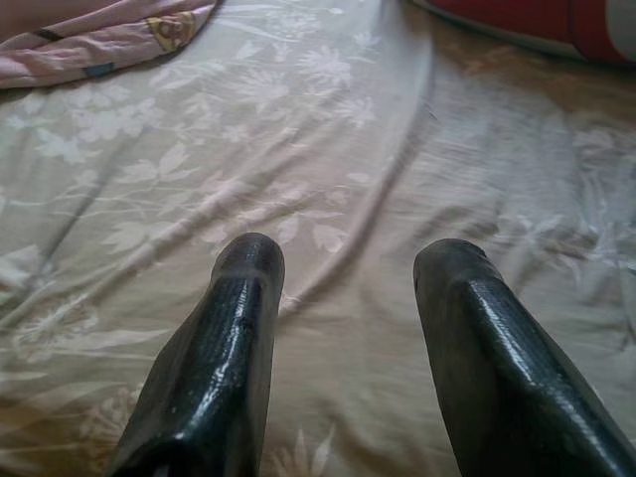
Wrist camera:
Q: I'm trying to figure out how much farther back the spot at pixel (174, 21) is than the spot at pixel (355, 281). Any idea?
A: About 0.144 metres
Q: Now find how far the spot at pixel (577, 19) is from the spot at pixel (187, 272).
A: About 0.673 metres
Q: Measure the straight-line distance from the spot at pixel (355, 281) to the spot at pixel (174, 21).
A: About 0.423 metres
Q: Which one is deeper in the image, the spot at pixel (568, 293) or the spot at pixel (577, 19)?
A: The spot at pixel (577, 19)
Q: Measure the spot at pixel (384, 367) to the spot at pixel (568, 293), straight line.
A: About 0.219 metres
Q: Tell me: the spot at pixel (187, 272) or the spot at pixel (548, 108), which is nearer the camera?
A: The spot at pixel (187, 272)
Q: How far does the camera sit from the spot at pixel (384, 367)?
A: About 0.339 metres
